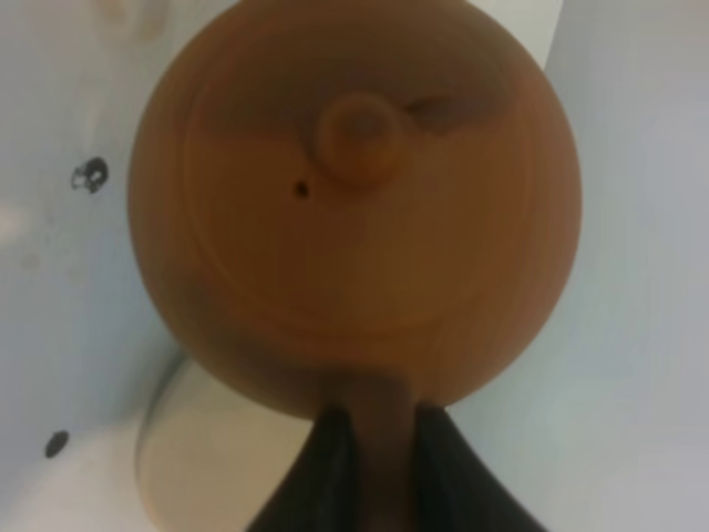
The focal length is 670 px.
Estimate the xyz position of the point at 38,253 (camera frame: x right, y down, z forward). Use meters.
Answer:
(-0.090, -0.004, 0.192)

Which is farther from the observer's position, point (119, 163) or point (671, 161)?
point (671, 161)

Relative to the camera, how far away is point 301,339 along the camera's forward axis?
0.125m

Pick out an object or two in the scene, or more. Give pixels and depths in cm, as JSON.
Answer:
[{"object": "brown teapot", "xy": [355, 200], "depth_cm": 12.9}]

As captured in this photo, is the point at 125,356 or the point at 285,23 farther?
the point at 125,356

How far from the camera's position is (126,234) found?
0.693ft

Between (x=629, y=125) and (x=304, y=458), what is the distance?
34.9 cm

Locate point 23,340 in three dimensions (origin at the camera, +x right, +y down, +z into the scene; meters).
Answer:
(-0.096, 0.021, 0.197)

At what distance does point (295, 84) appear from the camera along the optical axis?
132 mm

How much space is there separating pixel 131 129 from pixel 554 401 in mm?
330

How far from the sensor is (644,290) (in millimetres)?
396

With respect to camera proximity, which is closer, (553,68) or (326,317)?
(326,317)

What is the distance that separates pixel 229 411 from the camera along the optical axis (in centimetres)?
26.8

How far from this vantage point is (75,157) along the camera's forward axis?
0.625 feet

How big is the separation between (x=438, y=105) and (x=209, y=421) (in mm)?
172

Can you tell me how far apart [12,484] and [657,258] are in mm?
338

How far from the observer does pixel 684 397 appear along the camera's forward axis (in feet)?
1.305

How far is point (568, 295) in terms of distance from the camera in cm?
42.2
